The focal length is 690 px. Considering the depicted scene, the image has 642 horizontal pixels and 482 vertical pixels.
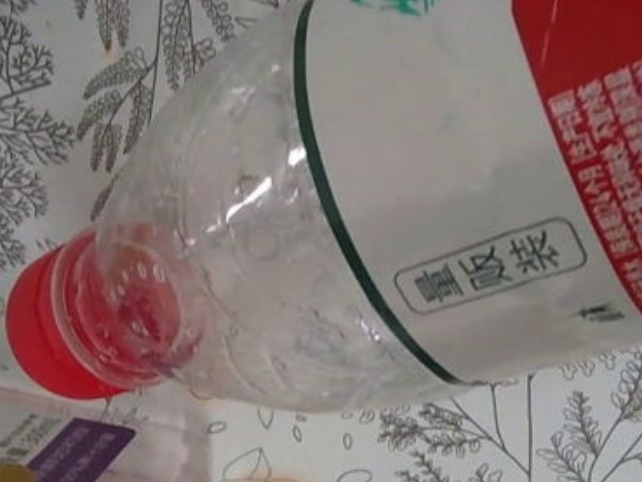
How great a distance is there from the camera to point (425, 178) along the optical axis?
2.72 inches

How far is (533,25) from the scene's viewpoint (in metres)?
0.061

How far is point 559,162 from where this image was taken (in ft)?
0.204

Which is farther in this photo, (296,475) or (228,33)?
(296,475)

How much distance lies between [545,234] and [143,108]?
0.104 meters

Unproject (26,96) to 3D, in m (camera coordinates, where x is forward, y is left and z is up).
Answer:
(0.153, 0.063, 0.031)

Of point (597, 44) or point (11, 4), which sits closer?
point (597, 44)

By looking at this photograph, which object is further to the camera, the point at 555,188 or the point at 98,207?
the point at 98,207

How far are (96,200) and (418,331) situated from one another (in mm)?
103

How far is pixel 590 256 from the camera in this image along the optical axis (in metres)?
0.066

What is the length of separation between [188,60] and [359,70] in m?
0.075

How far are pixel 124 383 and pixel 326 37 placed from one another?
0.278 ft

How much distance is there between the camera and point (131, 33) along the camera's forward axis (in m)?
0.141

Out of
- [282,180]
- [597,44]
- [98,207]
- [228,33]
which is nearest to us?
[597,44]

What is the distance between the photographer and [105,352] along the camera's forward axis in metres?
0.128

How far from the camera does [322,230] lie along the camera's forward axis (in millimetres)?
78

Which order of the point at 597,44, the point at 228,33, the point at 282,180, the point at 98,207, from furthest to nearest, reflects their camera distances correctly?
the point at 98,207, the point at 228,33, the point at 282,180, the point at 597,44

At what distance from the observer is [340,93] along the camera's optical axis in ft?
0.244

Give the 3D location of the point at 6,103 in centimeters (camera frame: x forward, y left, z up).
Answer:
(15.5, 6.8, 3.0)

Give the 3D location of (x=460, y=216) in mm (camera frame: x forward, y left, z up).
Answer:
(69, -14, 2)

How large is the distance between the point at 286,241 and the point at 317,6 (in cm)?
2.8

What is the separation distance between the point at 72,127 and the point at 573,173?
0.395ft

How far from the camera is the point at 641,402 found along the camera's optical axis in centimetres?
14.2
